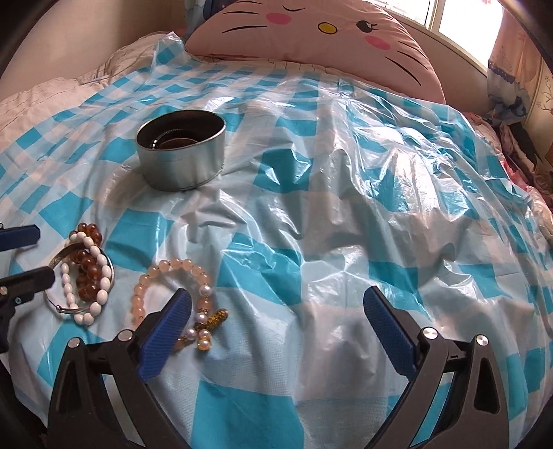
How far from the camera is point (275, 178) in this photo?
0.651 feet

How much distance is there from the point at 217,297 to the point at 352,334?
0.08m

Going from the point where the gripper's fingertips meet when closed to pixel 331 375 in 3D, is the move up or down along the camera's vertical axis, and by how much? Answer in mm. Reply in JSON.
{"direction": "down", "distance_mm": 38}

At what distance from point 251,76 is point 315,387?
2.326ft

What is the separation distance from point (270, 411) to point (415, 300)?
13.4cm

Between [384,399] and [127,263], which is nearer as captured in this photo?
[384,399]

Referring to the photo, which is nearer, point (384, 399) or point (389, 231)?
point (384, 399)

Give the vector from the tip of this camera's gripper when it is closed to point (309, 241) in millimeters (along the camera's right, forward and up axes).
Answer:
(24, 39, 29)

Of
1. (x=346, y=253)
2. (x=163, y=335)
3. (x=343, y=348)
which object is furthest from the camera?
(x=346, y=253)

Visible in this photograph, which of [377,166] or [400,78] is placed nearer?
[377,166]

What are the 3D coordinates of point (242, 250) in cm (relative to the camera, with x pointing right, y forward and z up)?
(-2.5, 14.7, -1.3)

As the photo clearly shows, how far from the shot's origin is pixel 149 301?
0.11 meters

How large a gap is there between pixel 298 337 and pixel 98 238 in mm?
172

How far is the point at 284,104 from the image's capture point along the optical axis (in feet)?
1.08

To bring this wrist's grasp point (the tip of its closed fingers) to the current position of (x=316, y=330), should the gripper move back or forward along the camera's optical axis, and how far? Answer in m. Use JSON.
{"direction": "back", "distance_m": 0.026}

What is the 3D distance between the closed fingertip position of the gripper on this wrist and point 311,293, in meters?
0.02

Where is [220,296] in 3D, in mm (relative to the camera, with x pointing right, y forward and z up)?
(-33, 114, -37)

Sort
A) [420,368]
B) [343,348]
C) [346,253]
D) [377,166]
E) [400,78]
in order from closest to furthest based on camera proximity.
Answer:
[420,368] < [343,348] < [346,253] < [377,166] < [400,78]

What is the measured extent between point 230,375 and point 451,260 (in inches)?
8.12

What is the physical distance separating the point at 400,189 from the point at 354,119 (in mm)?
210

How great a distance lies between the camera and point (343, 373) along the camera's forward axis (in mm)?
90

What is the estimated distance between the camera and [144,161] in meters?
0.17

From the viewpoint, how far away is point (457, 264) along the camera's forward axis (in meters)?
0.15

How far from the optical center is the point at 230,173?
0.676ft

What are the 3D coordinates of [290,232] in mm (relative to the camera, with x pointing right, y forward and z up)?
(10, 172, -1)

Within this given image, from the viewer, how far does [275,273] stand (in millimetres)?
134

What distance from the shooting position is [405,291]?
0.14 metres
